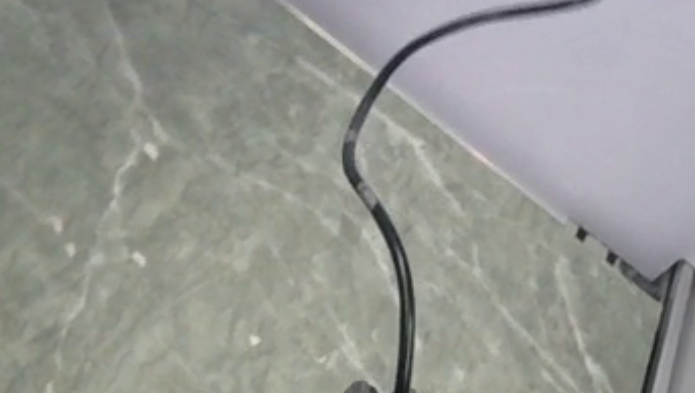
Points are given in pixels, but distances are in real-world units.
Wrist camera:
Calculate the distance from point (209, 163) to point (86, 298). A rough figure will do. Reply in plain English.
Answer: Roughly 123 millimeters.
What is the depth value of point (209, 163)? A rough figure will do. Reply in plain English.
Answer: It's roughly 496 millimeters from the lens.
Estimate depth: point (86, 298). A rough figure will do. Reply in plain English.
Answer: The depth is 399 millimeters.
